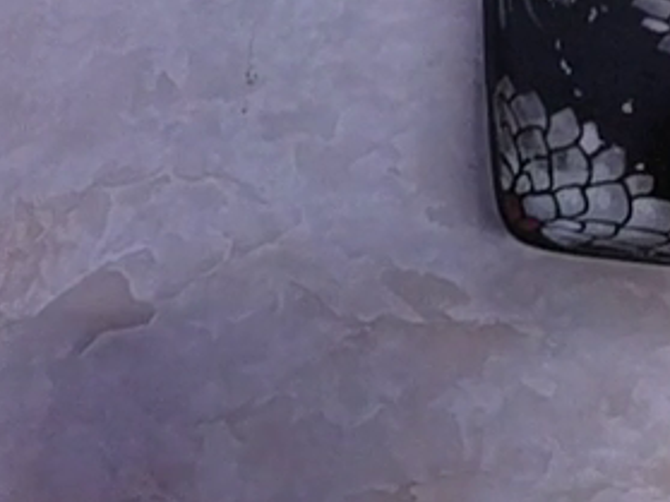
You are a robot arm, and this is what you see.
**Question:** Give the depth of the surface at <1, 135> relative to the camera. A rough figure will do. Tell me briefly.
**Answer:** Depth: 0.33 meters.

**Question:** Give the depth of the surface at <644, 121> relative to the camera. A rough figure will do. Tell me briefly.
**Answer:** Depth: 0.30 meters.

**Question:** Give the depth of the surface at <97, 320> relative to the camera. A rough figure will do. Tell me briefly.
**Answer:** Depth: 0.28 meters.

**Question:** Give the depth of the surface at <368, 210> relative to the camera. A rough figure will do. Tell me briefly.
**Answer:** Depth: 0.30 meters.

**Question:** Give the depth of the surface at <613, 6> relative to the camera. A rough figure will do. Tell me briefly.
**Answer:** Depth: 0.34 meters.

